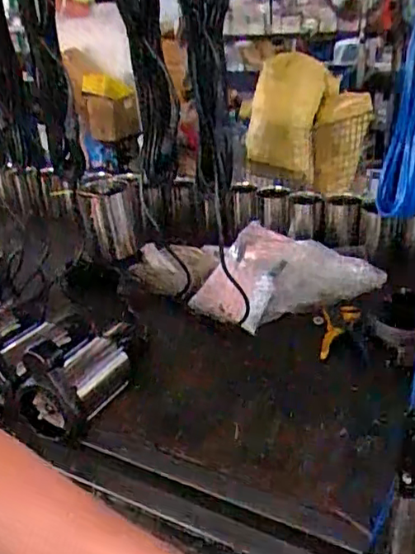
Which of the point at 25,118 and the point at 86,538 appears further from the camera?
the point at 25,118

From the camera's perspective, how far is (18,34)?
3.233ft

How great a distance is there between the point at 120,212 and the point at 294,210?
45.1 centimetres

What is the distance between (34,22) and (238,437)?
2.422 feet

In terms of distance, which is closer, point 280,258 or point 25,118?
point 25,118

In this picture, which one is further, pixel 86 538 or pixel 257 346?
pixel 257 346

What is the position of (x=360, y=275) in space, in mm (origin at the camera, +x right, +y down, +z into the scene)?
(310, -3, 1190)

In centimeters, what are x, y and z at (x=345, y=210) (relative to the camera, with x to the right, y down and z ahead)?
(32.2, -15.6, 138.3)

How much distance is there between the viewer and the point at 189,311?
121.5cm

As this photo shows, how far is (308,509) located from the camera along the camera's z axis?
0.76m

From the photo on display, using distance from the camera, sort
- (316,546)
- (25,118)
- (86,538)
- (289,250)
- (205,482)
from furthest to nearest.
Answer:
(289,250) > (25,118) > (205,482) > (316,546) > (86,538)

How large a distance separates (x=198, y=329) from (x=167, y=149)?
0.39 metres

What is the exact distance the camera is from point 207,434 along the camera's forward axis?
87.4cm

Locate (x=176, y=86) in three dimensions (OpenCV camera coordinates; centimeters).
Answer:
(-4.9, -29.7, 91.6)

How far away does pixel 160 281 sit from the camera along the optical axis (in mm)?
1246

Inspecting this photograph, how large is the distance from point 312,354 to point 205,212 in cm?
45.0

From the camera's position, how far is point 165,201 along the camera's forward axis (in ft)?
4.92

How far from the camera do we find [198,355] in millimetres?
1239

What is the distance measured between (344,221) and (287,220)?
0.485ft

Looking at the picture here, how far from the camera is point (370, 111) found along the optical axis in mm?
2710

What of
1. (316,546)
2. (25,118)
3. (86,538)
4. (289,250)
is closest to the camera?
(86,538)

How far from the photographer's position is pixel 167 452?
0.85 m

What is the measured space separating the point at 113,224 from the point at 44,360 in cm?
51.4
